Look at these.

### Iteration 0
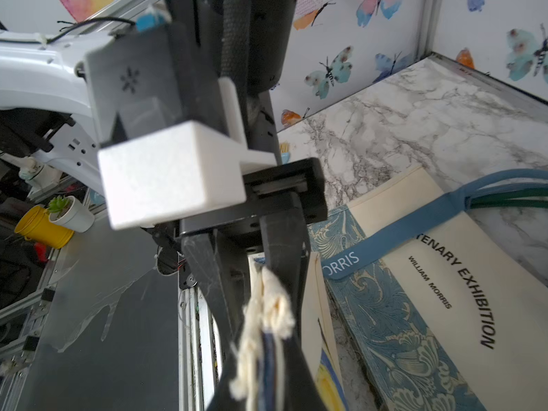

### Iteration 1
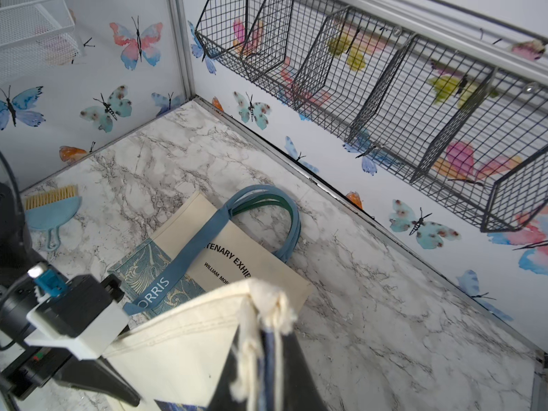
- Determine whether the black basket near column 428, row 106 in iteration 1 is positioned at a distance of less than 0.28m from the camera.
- no
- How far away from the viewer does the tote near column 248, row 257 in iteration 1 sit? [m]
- approx. 0.520m
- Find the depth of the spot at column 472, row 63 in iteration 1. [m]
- approx. 0.343m
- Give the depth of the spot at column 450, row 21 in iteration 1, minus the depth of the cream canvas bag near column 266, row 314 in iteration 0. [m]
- 0.260m
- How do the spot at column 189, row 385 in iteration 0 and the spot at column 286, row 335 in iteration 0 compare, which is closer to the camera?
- the spot at column 286, row 335 in iteration 0
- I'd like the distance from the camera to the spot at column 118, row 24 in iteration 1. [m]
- approx. 0.556m
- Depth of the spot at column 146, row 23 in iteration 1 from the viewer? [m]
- approx. 0.602m
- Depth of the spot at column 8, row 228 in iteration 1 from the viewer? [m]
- approx. 0.152m
